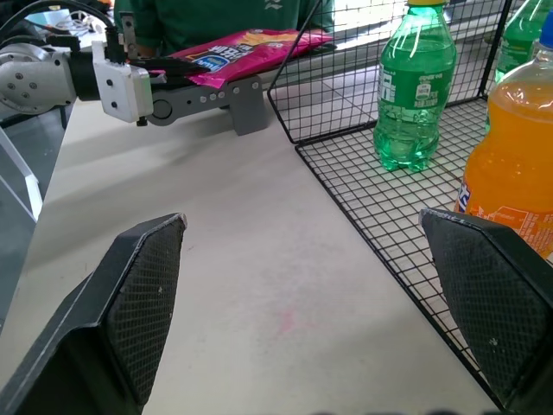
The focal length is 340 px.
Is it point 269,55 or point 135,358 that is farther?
point 269,55

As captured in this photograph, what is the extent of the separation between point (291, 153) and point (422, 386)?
272 millimetres

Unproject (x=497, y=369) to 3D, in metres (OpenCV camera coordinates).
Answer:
(0.047, 0.034, 0.070)

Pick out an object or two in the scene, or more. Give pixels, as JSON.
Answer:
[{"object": "green shirt", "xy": [217, 17]}]

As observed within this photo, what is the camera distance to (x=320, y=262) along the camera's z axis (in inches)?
10.49

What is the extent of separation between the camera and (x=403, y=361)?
0.200 m

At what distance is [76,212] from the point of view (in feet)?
1.175

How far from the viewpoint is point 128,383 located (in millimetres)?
64

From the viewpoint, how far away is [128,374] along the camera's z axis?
0.064 metres

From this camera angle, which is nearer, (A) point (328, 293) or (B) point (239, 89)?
(A) point (328, 293)

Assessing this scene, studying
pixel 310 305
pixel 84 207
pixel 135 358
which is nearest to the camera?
pixel 135 358

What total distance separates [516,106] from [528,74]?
0.056 ft

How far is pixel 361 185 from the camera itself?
333 mm

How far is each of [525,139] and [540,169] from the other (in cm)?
1.8

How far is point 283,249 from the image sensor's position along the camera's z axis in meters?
0.281

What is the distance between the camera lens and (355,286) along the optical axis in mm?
245

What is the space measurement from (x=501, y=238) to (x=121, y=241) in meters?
0.083

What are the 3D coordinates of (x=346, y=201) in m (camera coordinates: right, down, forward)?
(0.071, -0.005, 0.318)
